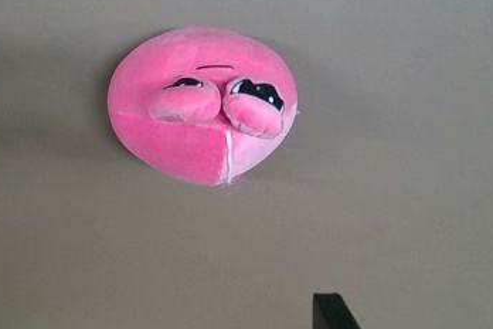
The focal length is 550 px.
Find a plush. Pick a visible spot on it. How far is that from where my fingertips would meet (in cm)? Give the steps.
Where the fingertips would meet: at (151, 305), depth: about 16.4 cm
Plush: at (201, 97), depth: about 43.4 cm
Ahead = object depth - fingertip depth = 43.4 - 16.4 = 27.0 cm
Right of the fingertips: about 2.2 cm
Down from the fingertips: about -6.7 cm
Total distance = sqrt(ahead^2 + right^2 + down^2) = sqrt(27.0^2 + 2.2^2 + (-6.7)^2) = 27.9 cm
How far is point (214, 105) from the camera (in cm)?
43.8
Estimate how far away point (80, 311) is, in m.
0.683
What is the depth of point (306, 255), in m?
0.671
